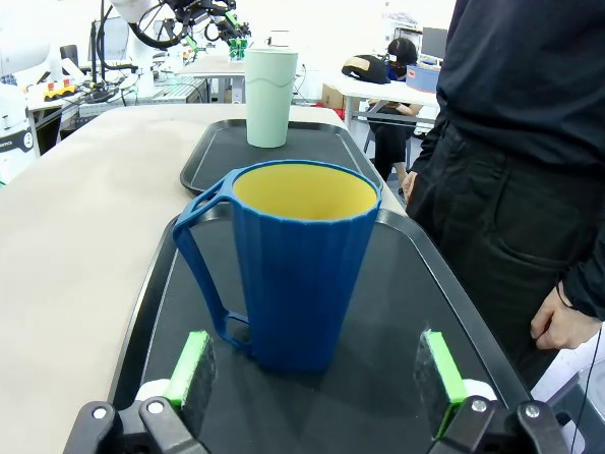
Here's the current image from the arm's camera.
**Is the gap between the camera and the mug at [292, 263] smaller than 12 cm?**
No

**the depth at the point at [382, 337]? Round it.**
26 cm

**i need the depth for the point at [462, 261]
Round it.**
46 cm

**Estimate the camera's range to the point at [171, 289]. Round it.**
29 cm

